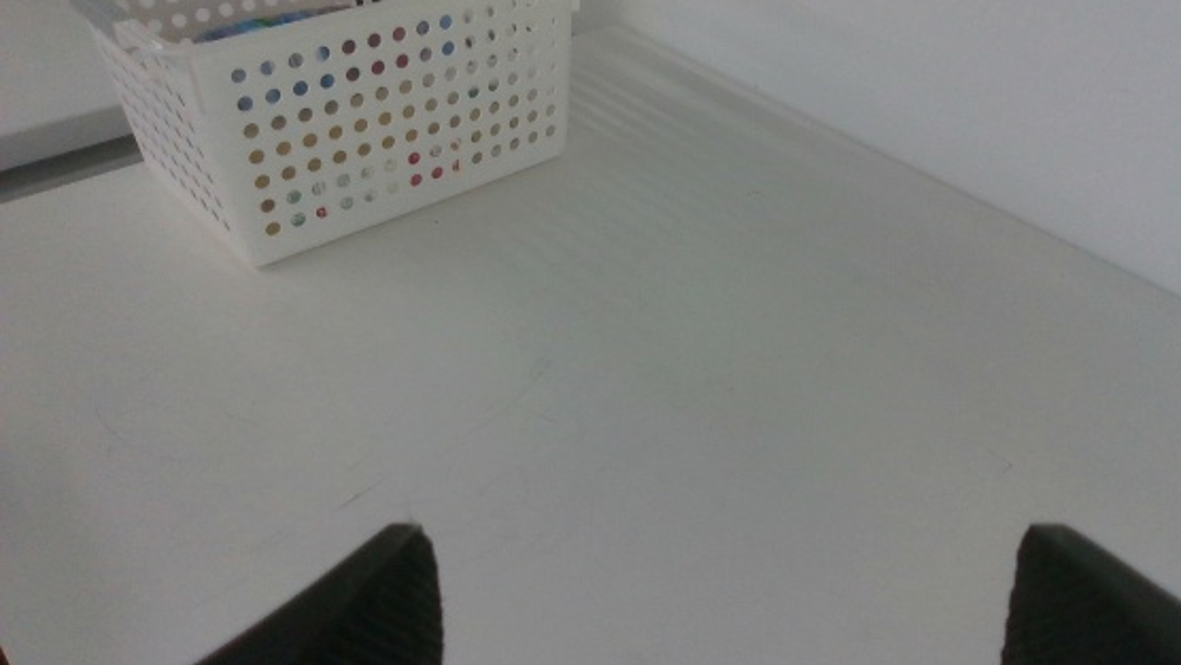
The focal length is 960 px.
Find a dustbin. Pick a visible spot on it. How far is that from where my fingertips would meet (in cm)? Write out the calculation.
Where the fingertips would meet: at (732, 585), depth ~ 11.9 cm
Dustbin: at (340, 109), depth ~ 55.1 cm
Ahead = object depth - fingertip depth = 55.1 - 11.9 = 43.2 cm
Right of the fingertips ~ -20.0 cm
Down from the fingertips ~ -15.7 cm
Distance = sqrt(ahead**2 + right**2 + down**2) = sqrt(43.2**2 + (-20.0)**2 + (-15.7)**2) = 50.1 cm
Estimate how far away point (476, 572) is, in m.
0.424
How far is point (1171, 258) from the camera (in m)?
0.617
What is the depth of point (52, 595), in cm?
40.6
